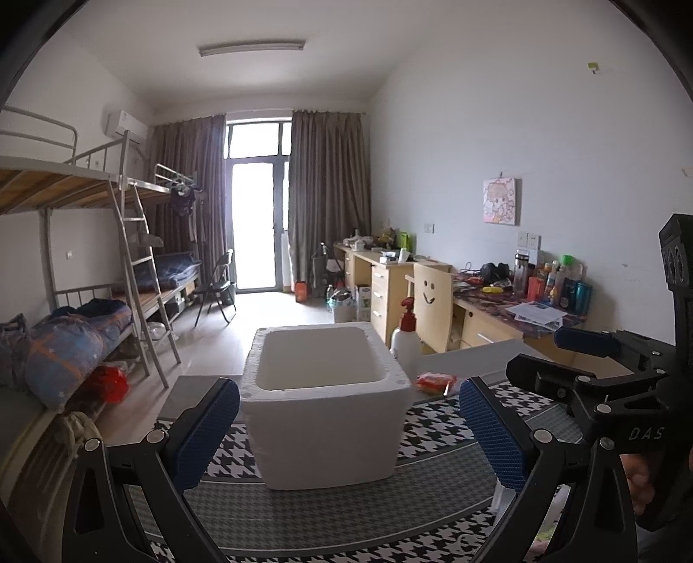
(1) Does point (482, 260) appear deeper in the image than point (331, 156)? True or false?
Solution: False.
(2) Straight-line distance, the orange packet at (436, 383) to point (154, 159)? Round it.
Solution: Best guess: 15 ft.
(3) Point (168, 193) and the white foam box at (325, 415): which is further from the camera?
Solution: That would be point (168, 193).
(4) Is point (256, 98) or point (380, 461) the nearer one?
Solution: Point (380, 461) is in front.
